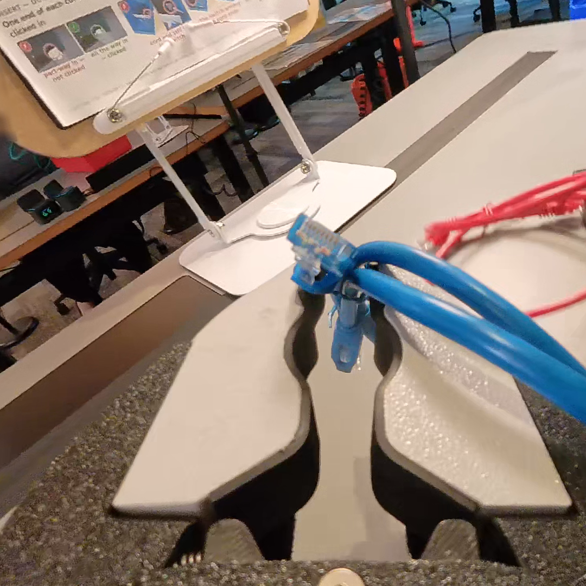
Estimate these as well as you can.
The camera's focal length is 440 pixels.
> Estimate the distance from the camera to pixel (x=535, y=553). Answer in cm. Round it.
Roughly 5 centimeters.
> Which has the larger depth value, pixel (x=52, y=357) or pixel (x=233, y=140)?
The farther one is pixel (x=233, y=140).
> What's the 3D distance pixel (x=266, y=141) to pixel (x=52, y=357) (cm)? Round it.
roughly 354 centimeters
> Range to pixel (x=526, y=485) (cm)? Round it.
It's about 6 centimeters away.
> Pixel (x=315, y=209) and pixel (x=266, y=141): which of them is farther from the lens?
Pixel (x=266, y=141) is the farther one.
> Roughly how far is pixel (x=315, y=209) from pixel (x=535, y=553) in the actual scene (cm)? Round it.
Close to 43 centimeters.
> Please tell me the depth of pixel (x=514, y=71) as seen from the camera. Answer in cm. Round it.
It's roughly 57 centimeters from the lens.
